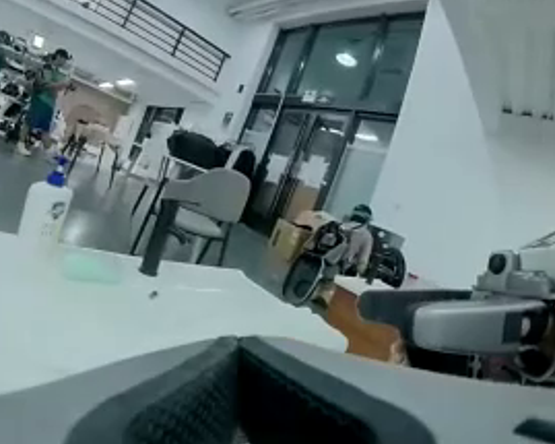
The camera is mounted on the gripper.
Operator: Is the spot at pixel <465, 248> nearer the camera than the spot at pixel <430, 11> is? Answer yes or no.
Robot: yes
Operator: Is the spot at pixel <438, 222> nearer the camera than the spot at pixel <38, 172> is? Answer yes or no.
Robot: no
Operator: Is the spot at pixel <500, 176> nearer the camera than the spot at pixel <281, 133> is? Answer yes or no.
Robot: yes
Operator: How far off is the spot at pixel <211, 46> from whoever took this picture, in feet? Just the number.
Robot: 21.7
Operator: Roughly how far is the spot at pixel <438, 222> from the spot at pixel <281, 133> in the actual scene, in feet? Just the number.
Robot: 11.5
